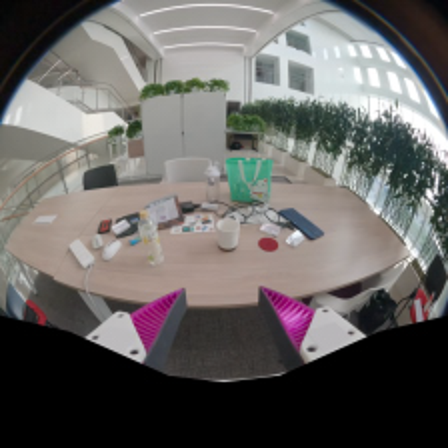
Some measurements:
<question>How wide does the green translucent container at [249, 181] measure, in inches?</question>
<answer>9.2 inches</answer>
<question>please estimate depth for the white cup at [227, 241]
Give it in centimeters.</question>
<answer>68.2 centimeters</answer>
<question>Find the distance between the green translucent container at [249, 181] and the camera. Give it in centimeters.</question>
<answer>97.9 centimeters</answer>
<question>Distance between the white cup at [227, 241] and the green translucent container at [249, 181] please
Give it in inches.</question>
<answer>17.7 inches</answer>
